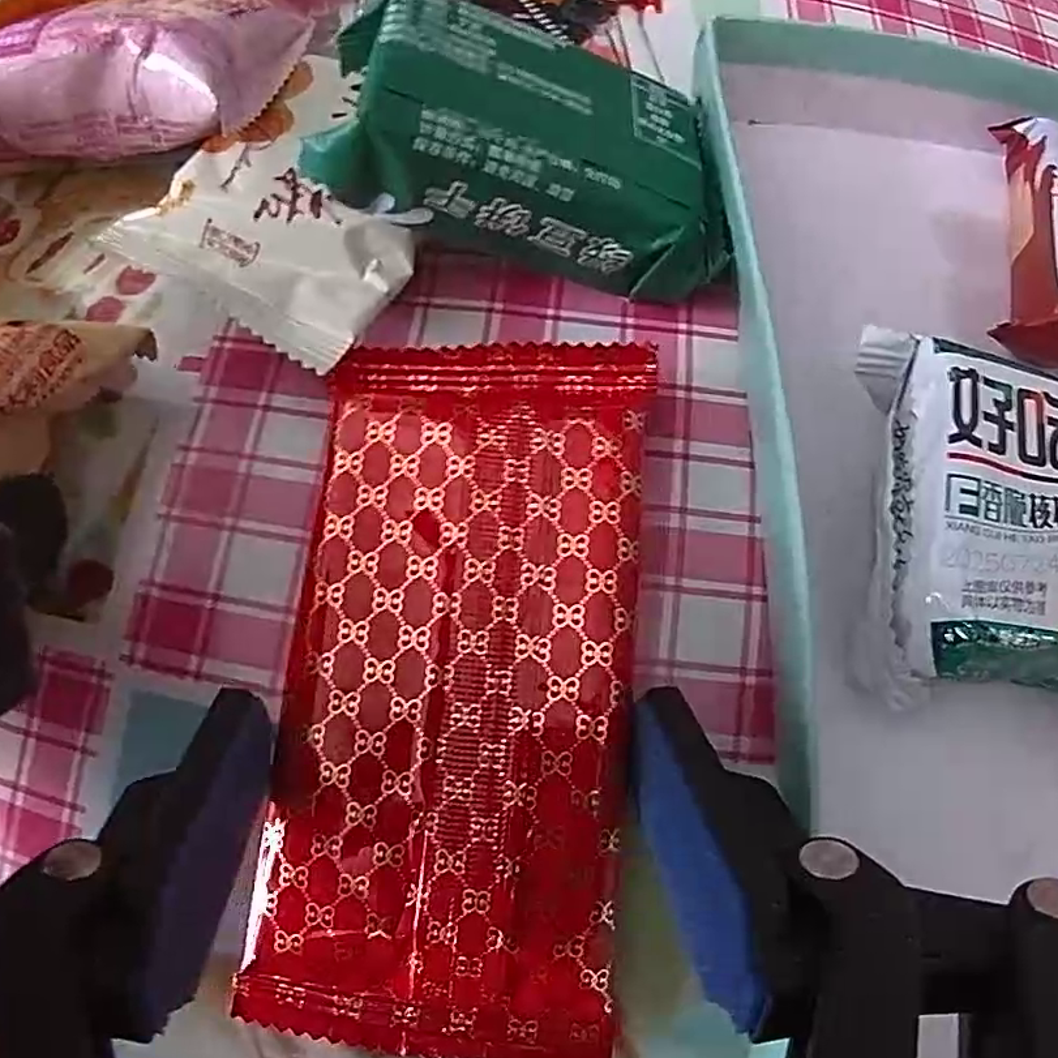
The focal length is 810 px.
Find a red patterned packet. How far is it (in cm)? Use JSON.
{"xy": [465, 685], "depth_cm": 12.2}
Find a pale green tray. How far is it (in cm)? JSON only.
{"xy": [740, 201], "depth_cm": 12.7}
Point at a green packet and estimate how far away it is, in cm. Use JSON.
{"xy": [543, 162], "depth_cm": 12.6}
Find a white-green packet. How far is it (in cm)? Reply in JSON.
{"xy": [1041, 526], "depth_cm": 10.0}
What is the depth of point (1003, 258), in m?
0.150
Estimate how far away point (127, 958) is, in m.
0.064
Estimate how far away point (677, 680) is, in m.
0.129
